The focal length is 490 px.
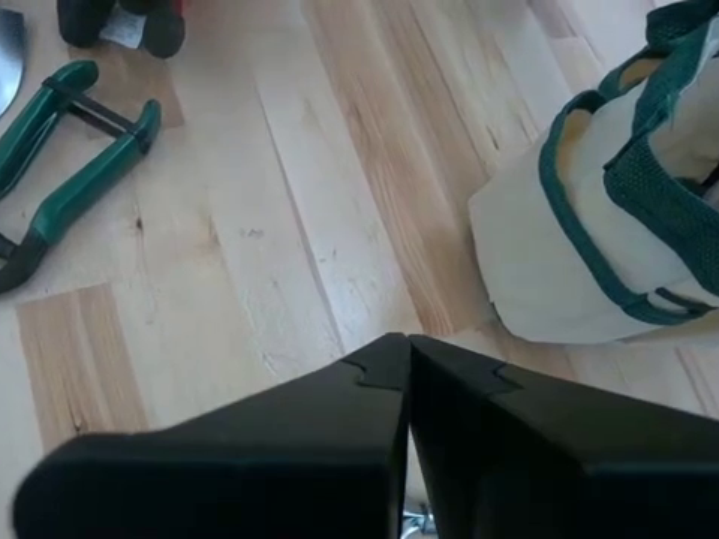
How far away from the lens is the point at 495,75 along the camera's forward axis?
1.083ft

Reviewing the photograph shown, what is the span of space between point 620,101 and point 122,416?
0.771ft

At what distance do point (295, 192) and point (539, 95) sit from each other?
19.4 cm

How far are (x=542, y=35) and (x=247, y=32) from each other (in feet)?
0.71

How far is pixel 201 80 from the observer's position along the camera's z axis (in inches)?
10.49

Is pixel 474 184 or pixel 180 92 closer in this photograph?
pixel 180 92

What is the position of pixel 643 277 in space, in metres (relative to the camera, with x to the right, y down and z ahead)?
(0.097, 0.003, 0.166)

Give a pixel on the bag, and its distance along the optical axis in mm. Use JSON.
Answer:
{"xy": [661, 195], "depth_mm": 146}

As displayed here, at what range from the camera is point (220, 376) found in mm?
222

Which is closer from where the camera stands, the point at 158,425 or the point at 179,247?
the point at 158,425

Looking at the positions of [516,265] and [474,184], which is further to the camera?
[474,184]

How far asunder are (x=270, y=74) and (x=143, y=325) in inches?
6.20

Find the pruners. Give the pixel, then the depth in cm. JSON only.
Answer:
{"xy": [74, 193], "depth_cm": 21.8}

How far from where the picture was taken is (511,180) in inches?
8.60

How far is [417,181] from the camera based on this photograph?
0.28 metres

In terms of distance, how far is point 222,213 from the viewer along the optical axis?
24.6 centimetres

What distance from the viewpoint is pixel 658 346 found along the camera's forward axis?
296 millimetres

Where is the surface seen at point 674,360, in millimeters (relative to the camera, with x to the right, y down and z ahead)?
(194, 56, 296)

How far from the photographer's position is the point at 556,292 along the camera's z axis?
205 millimetres
